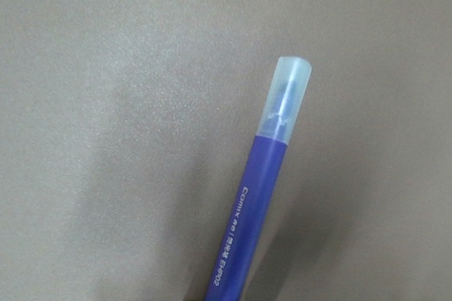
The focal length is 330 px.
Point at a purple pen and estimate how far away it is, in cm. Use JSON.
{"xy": [293, 70], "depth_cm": 13.6}
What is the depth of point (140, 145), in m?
0.142
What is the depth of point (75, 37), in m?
0.133
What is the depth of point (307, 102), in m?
0.150
